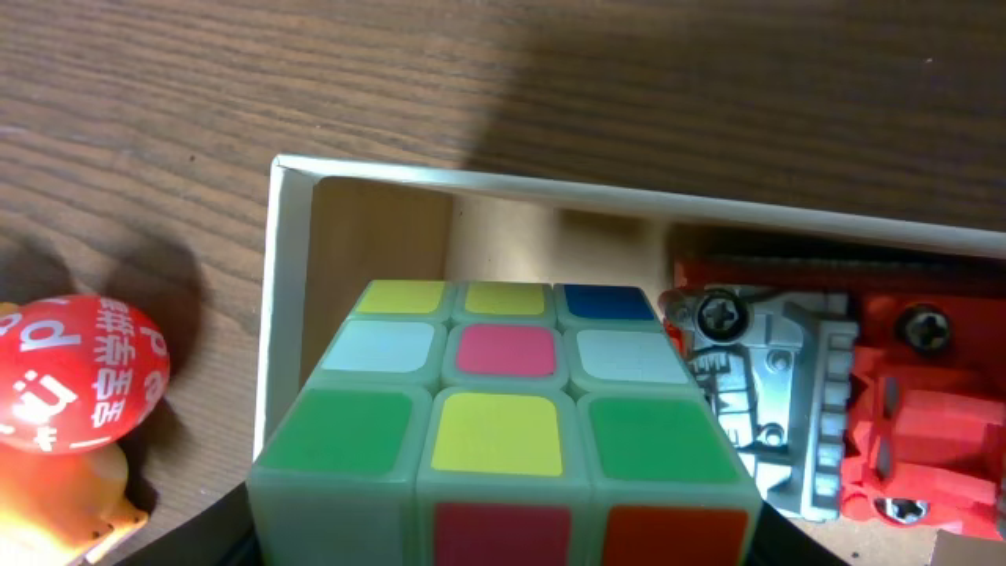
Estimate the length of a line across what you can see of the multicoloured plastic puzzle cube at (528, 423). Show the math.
Physical size ≈ 5.6 cm
Edge pixels: (282, 423), (717, 423)
Size in the image = 717 − 282 = 435 px
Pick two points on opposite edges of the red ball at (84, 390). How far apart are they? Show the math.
Physical size ≈ 5.9 cm
Edge pixels: (84, 296), (84, 450)
Size in the image = 450 − 296 = 154 px
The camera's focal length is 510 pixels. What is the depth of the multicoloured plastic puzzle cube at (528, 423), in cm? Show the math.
Distance from the camera = focal length × physical size ÷ size in the image = 510 × 5.6 ÷ 435 = 6.6 cm
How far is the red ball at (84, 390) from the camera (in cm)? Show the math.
Distance from the camera = focal length × physical size ÷ size in the image = 510 × 5.9 ÷ 154 = 19.5 cm
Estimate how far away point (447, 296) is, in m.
0.095
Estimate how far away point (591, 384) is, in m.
0.072
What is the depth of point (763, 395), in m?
0.123
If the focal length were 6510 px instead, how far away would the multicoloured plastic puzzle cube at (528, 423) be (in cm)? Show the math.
Distance from the camera = focal length × physical size ÷ size in the image = 6510 × 5.6 ÷ 435 = 83.8 cm
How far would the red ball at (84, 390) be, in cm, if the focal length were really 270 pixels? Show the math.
Distance from the camera = focal length × physical size ÷ size in the image = 270 × 5.9 ÷ 154 = 10.3 cm
